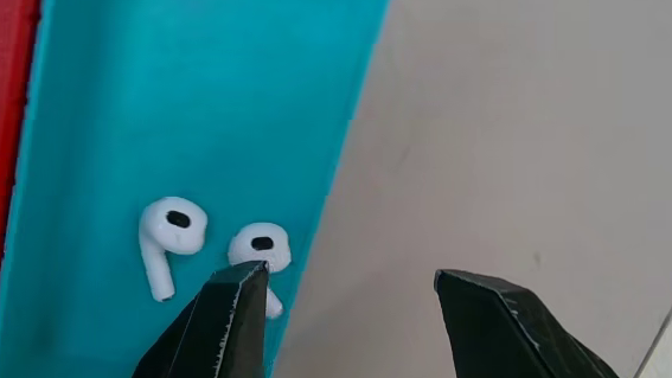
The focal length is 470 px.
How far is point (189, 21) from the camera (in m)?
0.12
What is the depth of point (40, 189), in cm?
11.3
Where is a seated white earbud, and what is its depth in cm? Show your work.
Position in the image: (174, 223)
Opposite edges: (161, 300), (177, 197)
Size in the image = sqrt((177 - 161)^2 + (300 - 197)^2) = 104 px
True size: about 3.0 cm
Depth = focal length * true size / size in the image = 470 * 3.0 / 104 = 13.6 cm
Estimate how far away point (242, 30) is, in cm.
12.5
